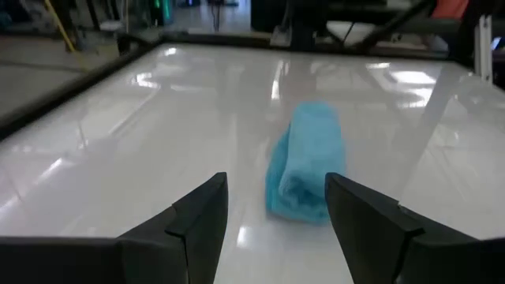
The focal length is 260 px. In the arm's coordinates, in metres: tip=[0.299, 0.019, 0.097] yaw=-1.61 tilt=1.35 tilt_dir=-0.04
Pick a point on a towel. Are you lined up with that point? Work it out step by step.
Towel: pixel (309, 152)
Going straight down, the gripper lands: below the picture
Offset right in the picture ≈ 0.041 m
Offset up in the picture ≈ 0.110 m
Picture right, in the arm's axes = (cos(yaw), sin(yaw)) = (cos(-1.61), sin(-1.61)) = (-0.039, -0.999)
Picture up, in the arm's axes = (-sin(yaw), cos(yaw)) = (0.999, -0.039)
Move = offset right × picture right + offset up × picture up = 0.041 × (-0.039, -0.999) + 0.110 × (0.999, -0.039) = (0.108, -0.045) m
Target = tip + move = (0.299, 0.019) + (0.108, -0.045) = (0.407, -0.026) m
Length of the move = √(0.108² + (-0.045)²) = 0.117 m
Lined up (within 0.02 m)? 0.117 ≥ 0.02, so no
